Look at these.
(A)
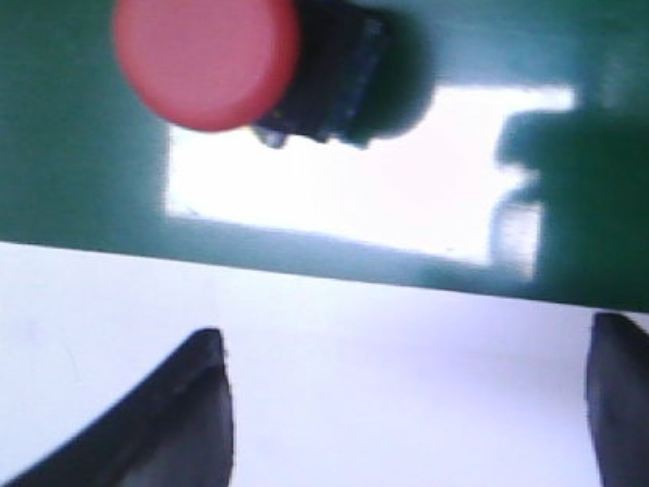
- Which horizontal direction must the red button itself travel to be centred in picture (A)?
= right
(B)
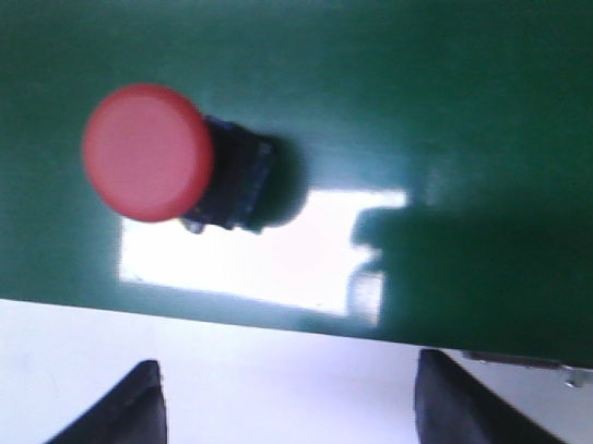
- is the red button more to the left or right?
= left
